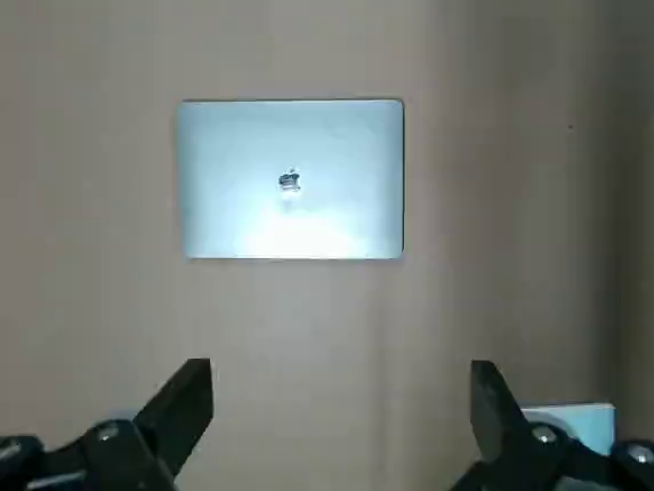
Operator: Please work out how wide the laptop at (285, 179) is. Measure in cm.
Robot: Approximately 21.3 cm
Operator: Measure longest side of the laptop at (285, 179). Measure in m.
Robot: Approximately 0.310 m
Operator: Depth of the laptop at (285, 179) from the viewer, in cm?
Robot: Approximately 60.6 cm
